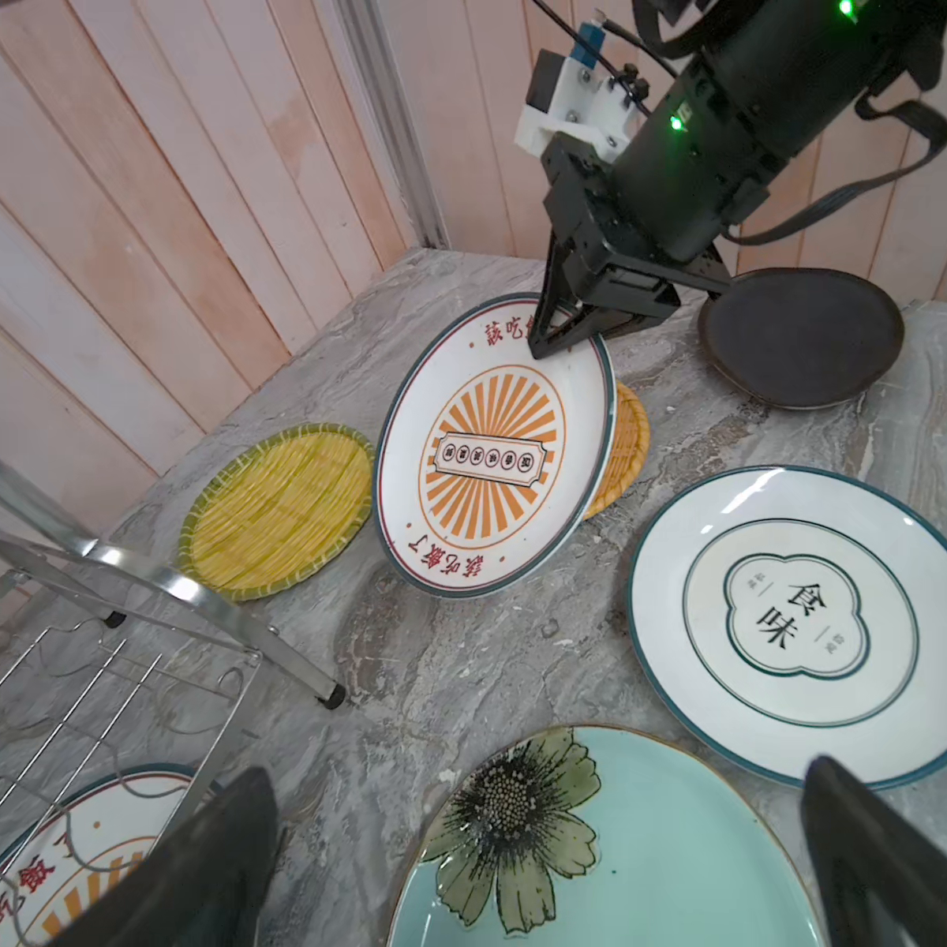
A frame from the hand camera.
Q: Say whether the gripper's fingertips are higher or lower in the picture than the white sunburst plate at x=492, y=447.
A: lower
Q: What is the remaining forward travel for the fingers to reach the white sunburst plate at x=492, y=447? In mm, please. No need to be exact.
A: around 236 mm
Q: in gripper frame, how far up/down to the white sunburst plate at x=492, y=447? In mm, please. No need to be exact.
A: down by 39 mm
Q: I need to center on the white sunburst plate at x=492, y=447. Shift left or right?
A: left
